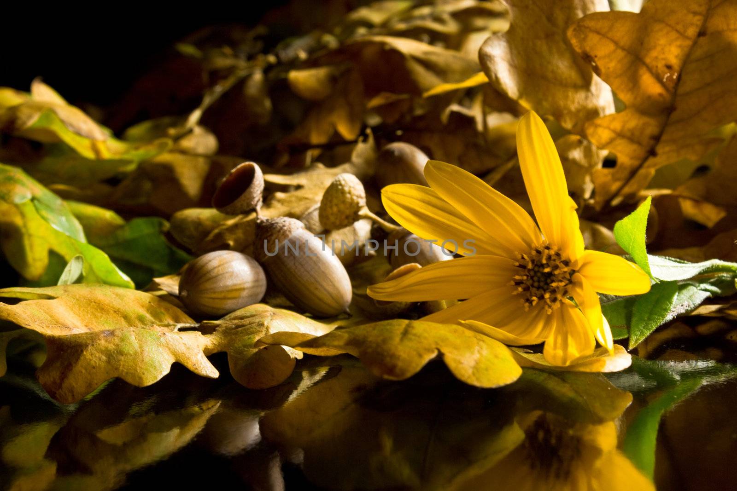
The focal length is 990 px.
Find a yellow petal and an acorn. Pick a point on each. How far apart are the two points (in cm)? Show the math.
Yellow petal: at (447, 280), depth ≈ 21.7 cm
Acorn: at (302, 266), depth ≈ 24.0 cm
Gap in the image plane ≈ 3.4 cm
Depth gap = 24.0 − 21.7 = 2.3 cm
Total distance = √(gap in the image plane² + depth gap²) = √(3.4² + 2.3²) = 4.1 cm
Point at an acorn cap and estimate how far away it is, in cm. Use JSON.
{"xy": [342, 202], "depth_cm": 25.2}
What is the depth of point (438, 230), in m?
0.218
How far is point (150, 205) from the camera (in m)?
0.318
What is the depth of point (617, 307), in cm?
21.8
